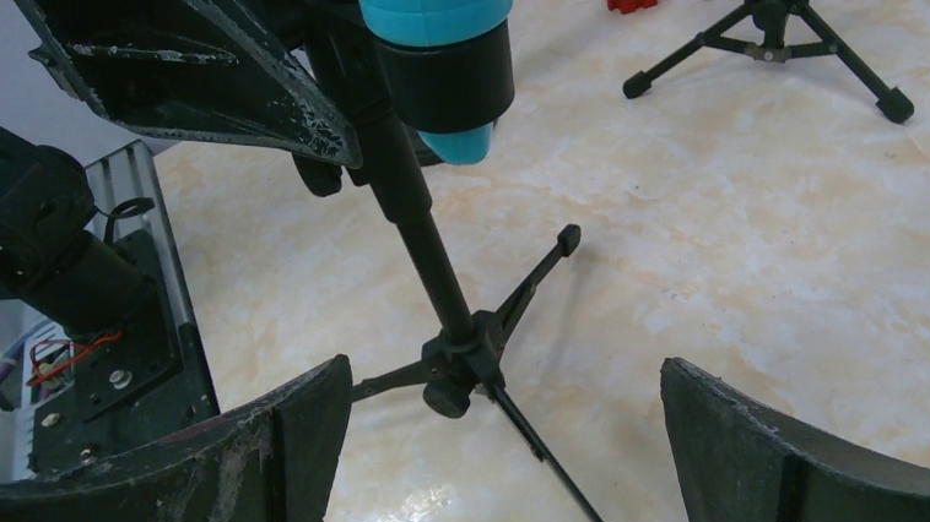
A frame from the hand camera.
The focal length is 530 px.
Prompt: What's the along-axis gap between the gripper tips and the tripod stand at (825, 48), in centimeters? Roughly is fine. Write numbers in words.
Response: Twenty-nine centimetres

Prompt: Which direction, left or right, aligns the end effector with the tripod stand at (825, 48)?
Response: Right

